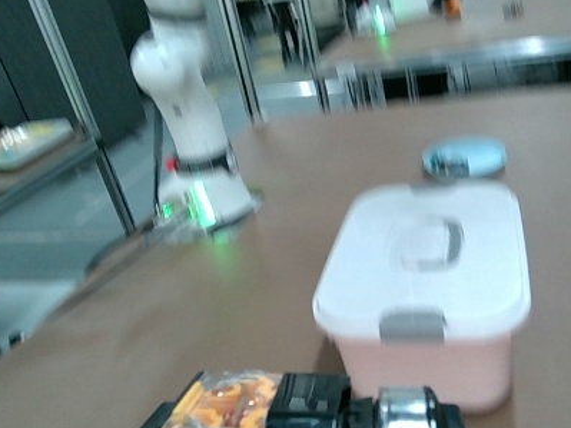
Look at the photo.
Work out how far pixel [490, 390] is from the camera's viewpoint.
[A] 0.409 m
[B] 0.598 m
B
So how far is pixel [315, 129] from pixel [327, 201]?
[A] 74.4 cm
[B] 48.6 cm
B
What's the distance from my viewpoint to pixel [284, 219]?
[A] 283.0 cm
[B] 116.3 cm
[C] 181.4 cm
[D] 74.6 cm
B
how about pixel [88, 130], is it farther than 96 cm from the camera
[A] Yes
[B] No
A
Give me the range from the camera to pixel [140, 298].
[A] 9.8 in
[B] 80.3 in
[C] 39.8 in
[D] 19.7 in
C
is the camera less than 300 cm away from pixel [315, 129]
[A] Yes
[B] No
A
